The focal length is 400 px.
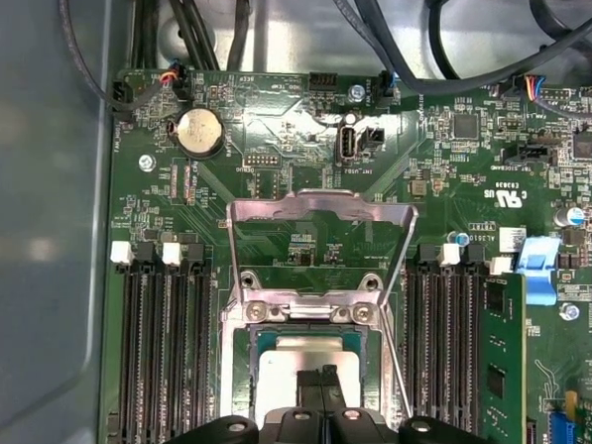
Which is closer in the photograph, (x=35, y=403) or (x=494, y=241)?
(x=35, y=403)

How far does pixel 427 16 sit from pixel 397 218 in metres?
0.130

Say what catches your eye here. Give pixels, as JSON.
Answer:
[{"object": "cpu cover", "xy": [321, 208]}]

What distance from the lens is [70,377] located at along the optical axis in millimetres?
151

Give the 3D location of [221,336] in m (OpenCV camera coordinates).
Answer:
(-0.032, 0.050, 0.171)

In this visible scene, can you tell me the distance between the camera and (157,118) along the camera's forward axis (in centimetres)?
17.8

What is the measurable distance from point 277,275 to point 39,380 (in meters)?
0.095

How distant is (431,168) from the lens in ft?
0.597

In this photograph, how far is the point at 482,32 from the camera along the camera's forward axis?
0.202 metres

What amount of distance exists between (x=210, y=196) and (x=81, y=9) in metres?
0.088

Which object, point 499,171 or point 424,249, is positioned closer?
point 424,249

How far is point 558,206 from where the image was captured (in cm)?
18.3

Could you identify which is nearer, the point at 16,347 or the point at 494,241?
the point at 16,347

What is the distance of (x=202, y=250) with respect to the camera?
15.9 cm

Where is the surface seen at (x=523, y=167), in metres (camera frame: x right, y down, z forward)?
(0.107, -0.025, 0.184)

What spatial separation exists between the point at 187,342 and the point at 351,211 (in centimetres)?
9.6

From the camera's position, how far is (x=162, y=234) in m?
0.174

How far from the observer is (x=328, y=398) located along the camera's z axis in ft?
0.415
